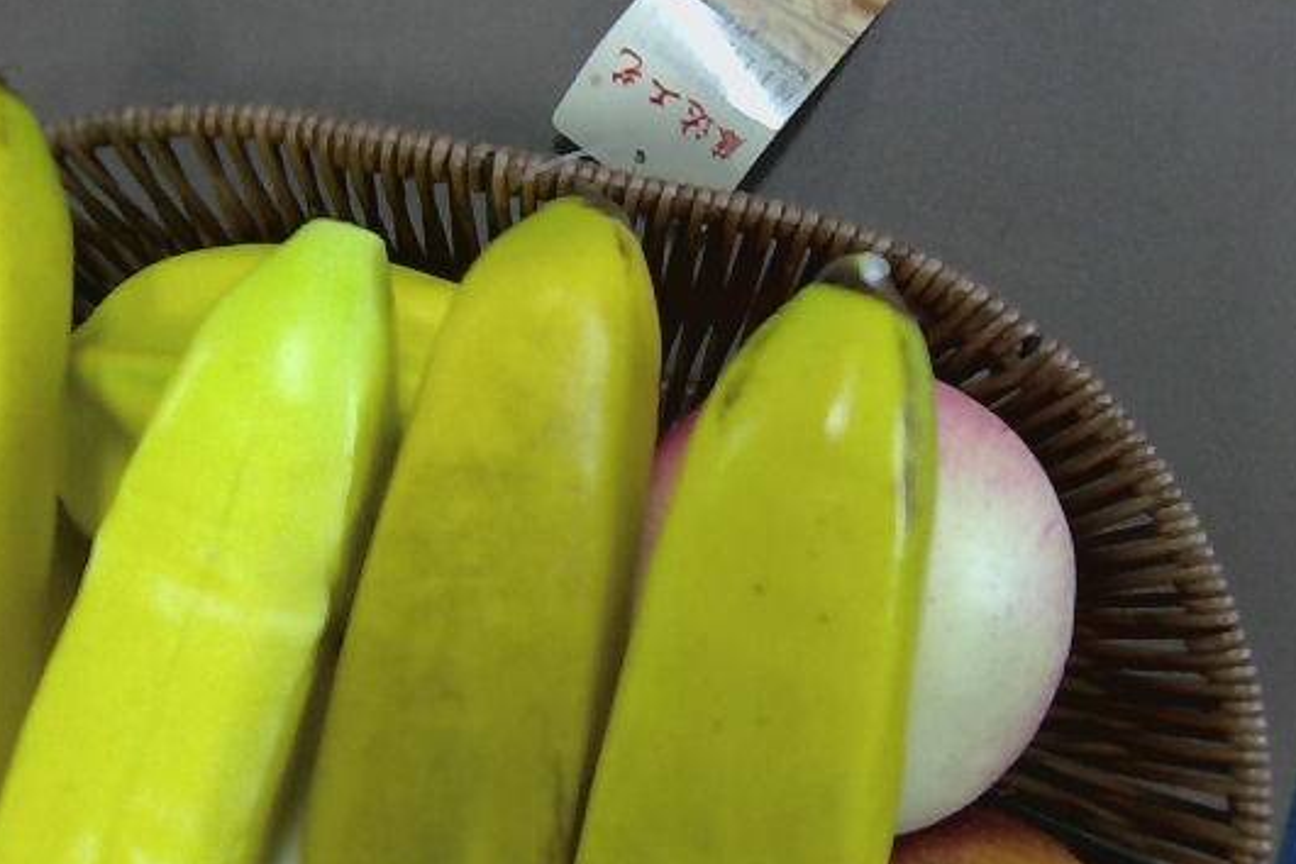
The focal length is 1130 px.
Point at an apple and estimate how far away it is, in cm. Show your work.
Location: (1004, 567)
Edges: (978, 796), (1011, 431)
Size in pixels = √((1011 - 978)² + (796 - 431)²) = 366 px
Real size ≈ 5.9 cm
Distance from the camera = focal length × real size / size in pixels = 1130 × 5.9 / 366 = 18.2 cm
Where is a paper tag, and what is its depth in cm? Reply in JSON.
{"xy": [755, 10], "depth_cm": 24.5}
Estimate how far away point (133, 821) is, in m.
0.14
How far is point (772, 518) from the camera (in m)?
0.14
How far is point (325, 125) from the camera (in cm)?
21.2
